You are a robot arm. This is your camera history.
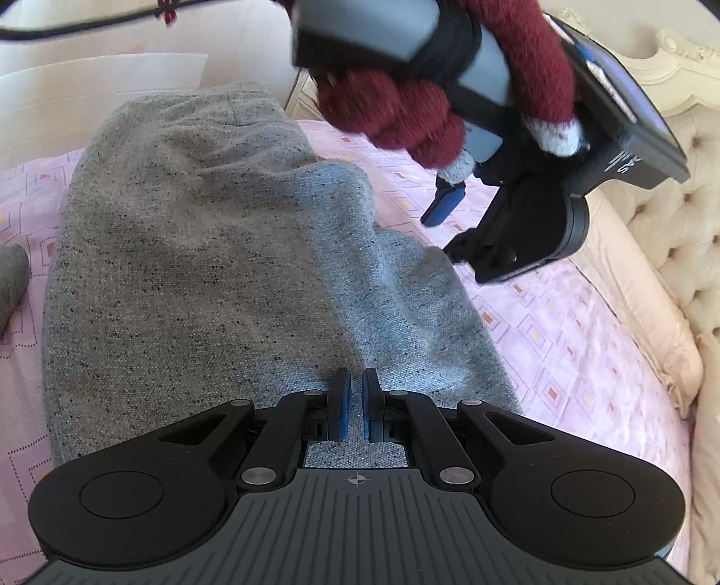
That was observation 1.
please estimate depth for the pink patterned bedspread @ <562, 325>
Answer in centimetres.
32.4

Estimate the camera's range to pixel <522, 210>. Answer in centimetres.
15.5

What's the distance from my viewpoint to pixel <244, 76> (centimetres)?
85.2

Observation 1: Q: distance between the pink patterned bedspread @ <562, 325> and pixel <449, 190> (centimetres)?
21.6

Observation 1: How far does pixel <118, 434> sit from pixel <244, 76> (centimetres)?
110.9

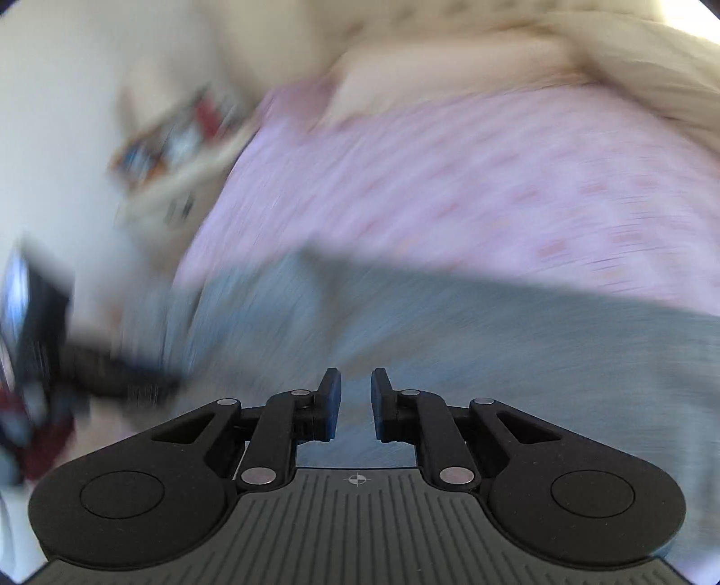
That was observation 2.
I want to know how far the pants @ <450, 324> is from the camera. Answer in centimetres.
24.3

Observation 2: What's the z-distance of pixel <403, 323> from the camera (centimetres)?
25.8

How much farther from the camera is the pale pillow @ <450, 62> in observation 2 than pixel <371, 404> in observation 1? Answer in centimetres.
47.2

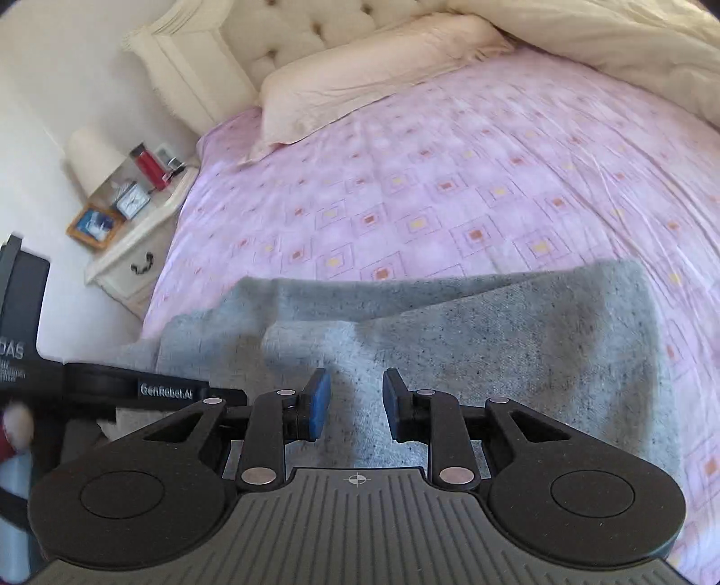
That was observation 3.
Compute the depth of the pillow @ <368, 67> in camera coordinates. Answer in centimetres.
59.6

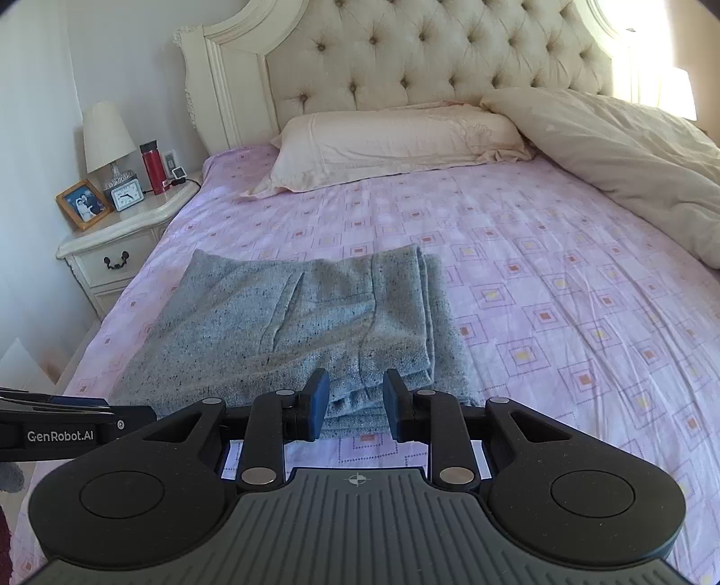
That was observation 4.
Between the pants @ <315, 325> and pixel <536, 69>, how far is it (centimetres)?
119.6

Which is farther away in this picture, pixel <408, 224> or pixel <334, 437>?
pixel <408, 224>

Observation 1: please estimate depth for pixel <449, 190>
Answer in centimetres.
22.6

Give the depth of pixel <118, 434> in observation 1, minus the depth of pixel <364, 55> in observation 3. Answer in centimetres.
-50.1

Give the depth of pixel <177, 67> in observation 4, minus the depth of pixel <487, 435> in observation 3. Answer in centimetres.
77.1

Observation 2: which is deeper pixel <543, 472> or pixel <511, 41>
pixel <511, 41>

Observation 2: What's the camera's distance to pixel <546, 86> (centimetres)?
53.7

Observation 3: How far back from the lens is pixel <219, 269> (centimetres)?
42.6

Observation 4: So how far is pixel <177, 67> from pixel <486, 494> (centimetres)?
135.2

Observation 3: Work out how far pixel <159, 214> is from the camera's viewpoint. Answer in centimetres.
82.0

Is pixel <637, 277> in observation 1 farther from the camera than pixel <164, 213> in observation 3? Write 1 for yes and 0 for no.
0

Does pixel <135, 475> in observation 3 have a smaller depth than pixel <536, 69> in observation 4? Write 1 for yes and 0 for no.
1

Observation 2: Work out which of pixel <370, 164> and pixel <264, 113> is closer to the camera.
pixel <370, 164>

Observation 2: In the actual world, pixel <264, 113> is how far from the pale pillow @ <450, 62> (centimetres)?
60.9

